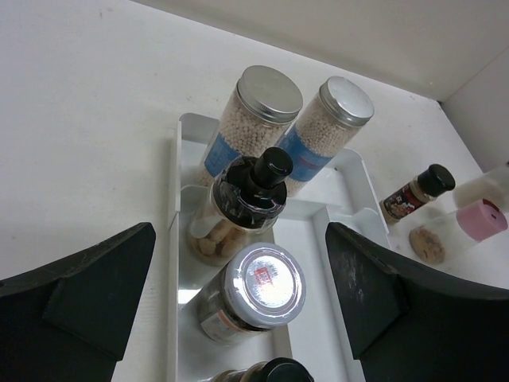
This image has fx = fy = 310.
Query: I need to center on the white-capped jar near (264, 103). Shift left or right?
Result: right
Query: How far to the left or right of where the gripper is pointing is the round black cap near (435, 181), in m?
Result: right 0.241 meters
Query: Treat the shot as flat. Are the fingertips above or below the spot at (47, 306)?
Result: above
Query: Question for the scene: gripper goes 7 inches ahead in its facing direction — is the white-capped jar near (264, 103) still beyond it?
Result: nope
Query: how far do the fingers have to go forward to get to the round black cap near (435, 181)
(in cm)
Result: roughly 17.9 centimeters
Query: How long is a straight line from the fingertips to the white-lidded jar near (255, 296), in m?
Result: roughly 0.083 meters
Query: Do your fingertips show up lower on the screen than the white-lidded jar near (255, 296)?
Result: nope
